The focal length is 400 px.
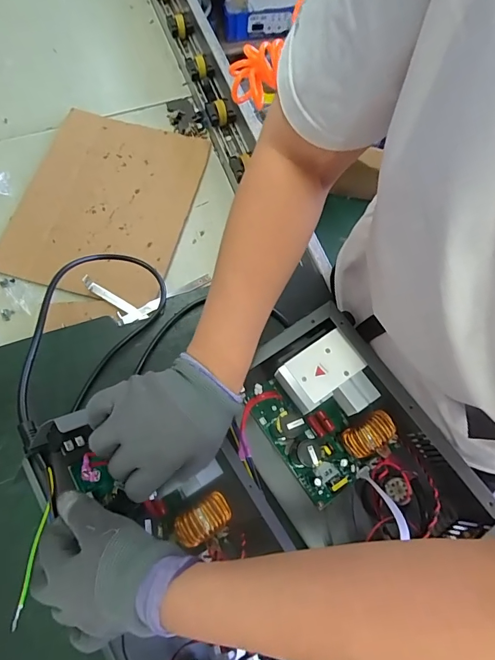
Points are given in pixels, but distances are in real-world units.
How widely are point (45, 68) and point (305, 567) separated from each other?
1127 mm

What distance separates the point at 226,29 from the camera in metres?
1.332

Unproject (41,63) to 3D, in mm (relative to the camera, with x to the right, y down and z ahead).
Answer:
(-482, -622, 914)

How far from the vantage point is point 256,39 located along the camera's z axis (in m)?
1.388

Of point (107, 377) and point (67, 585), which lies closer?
point (67, 585)

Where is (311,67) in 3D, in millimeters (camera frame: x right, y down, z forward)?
(42, -176, 275)

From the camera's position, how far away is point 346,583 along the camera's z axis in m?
0.244

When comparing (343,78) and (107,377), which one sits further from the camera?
(107,377)

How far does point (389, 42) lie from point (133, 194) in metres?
0.644

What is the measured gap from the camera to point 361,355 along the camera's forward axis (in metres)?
0.434

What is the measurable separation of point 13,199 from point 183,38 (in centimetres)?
54.1

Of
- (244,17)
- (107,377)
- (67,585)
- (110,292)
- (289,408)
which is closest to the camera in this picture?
(67,585)

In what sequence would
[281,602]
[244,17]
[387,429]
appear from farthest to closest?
[244,17] → [387,429] → [281,602]

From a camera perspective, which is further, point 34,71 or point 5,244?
point 34,71

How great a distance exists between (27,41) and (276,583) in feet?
3.939

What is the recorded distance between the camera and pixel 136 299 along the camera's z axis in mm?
694

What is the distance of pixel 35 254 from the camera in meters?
0.714

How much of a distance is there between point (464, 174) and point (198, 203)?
2.075 feet

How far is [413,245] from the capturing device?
0.920 feet

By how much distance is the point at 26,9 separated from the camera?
95.9cm

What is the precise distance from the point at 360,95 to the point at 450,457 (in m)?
0.337

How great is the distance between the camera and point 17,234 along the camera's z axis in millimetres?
716

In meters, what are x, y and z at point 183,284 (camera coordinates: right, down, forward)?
(-0.117, -0.081, 0.713)
